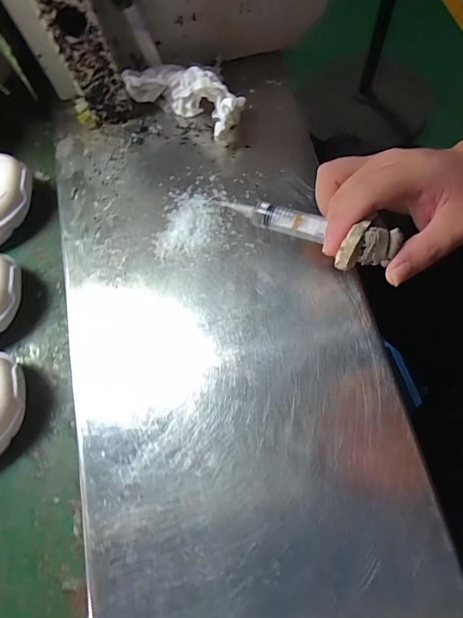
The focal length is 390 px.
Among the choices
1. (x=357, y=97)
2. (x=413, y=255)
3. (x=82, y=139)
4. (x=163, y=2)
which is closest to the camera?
(x=413, y=255)

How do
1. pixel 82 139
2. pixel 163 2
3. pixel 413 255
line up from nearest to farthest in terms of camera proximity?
pixel 413 255
pixel 163 2
pixel 82 139

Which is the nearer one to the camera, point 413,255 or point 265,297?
point 413,255

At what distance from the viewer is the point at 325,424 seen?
0.905ft

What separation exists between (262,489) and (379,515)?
0.250ft

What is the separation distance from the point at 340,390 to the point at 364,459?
0.048 m

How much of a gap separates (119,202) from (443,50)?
139.5 cm

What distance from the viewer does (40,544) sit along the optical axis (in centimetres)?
29.5

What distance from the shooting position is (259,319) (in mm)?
305

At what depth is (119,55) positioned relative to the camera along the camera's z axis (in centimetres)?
37.4

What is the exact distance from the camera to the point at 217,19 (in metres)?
0.355

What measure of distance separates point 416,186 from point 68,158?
30.9 centimetres

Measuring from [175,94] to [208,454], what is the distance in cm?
31.7

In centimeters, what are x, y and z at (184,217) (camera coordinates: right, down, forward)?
(-4.1, -7.9, 33.9)

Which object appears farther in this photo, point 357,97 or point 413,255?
point 357,97

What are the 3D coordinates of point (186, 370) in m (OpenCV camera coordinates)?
(-0.034, 0.046, 0.296)

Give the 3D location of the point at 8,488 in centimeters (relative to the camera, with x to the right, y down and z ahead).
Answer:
(-17.6, 14.2, 31.0)

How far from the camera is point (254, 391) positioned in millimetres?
287

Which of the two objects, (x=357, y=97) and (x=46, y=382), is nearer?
(x=46, y=382)

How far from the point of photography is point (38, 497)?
1.003ft

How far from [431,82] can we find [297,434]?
4.693 feet

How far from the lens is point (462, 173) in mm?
241

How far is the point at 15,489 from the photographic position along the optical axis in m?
0.309
